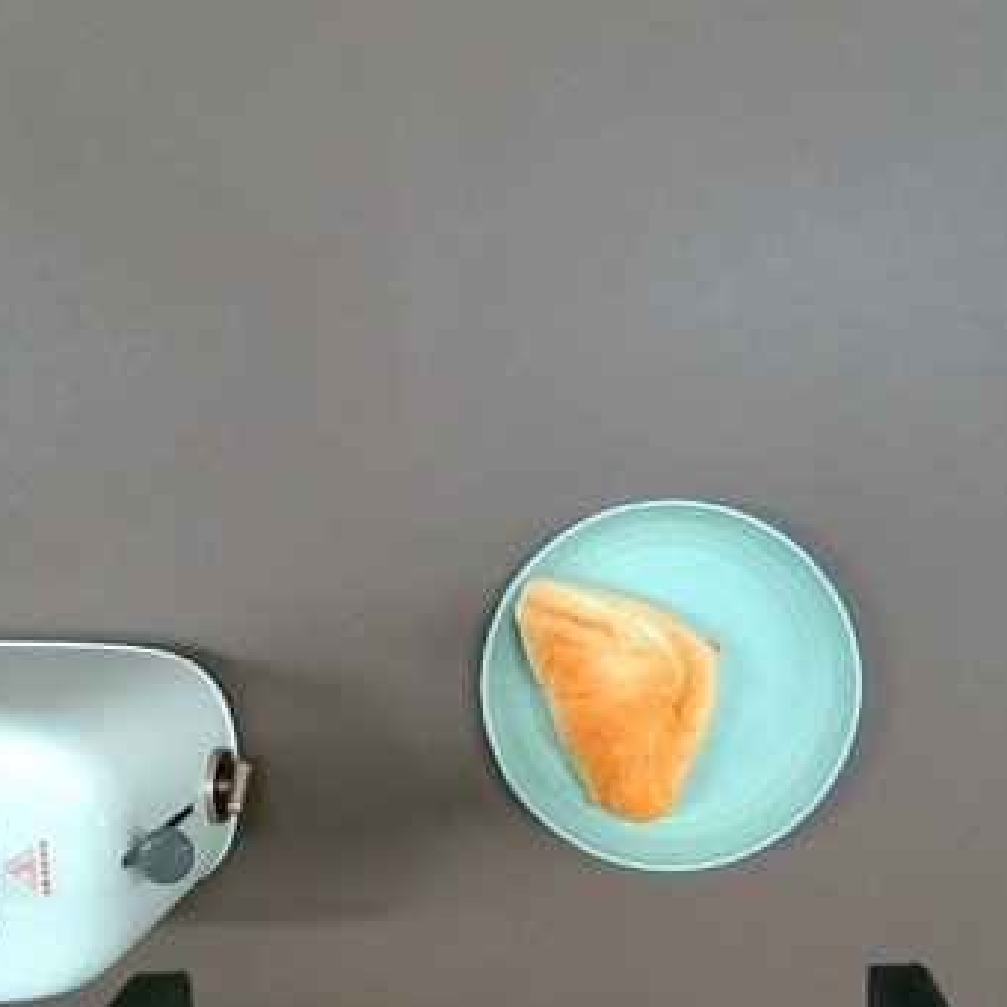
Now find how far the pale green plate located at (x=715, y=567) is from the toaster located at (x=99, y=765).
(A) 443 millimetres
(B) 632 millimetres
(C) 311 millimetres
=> C
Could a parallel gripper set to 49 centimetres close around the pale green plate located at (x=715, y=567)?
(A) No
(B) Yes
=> B
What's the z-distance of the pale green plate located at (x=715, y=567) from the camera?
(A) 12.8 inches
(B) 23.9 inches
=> B
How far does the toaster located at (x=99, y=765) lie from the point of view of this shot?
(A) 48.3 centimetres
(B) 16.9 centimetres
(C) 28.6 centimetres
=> A
